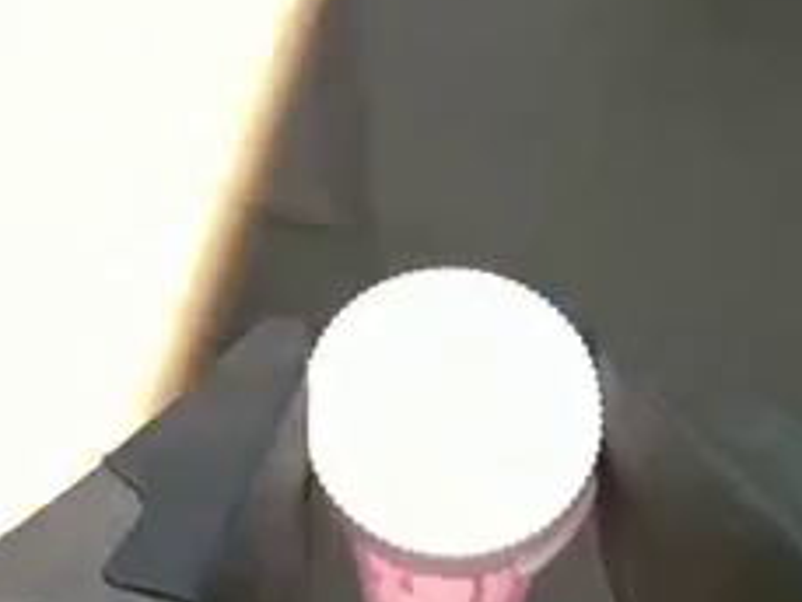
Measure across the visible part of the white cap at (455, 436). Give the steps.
Actual size ≈ 2.7 cm
Opposite edges: (455, 271), (455, 558)
Apparent size = 558 - 271 = 287 px
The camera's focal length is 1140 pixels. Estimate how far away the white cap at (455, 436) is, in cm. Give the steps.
Depth = focal length × actual size / apparent size = 1140 × 2.7 / 287 = 10.7 cm
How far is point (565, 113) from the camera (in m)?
0.446
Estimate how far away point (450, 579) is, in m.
0.103
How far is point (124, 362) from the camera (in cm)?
23.4
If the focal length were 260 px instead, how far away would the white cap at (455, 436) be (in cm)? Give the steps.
Depth = focal length × actual size / apparent size = 260 × 2.7 / 287 = 2.4 cm
